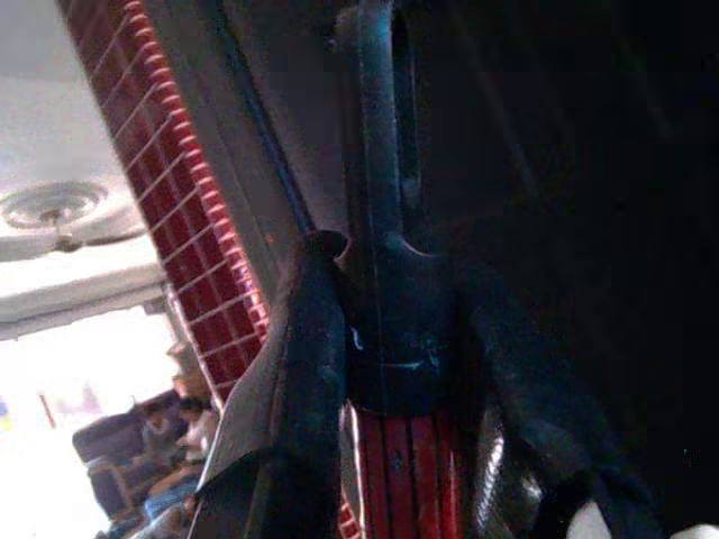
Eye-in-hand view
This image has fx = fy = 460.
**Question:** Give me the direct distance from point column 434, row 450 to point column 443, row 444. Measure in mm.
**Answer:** Around 2 mm, point to point.

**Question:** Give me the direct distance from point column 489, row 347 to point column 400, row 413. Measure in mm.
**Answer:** Around 22 mm, point to point.

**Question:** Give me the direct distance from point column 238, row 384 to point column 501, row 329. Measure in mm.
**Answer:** Around 39 mm, point to point.

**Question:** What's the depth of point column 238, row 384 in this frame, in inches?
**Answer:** Roughly 2.6 in from the viewpoint.

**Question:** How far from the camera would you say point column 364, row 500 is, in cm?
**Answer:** Somewhere near 8.6 cm.

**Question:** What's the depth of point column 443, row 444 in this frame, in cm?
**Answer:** It's roughly 8.1 cm from the lens.

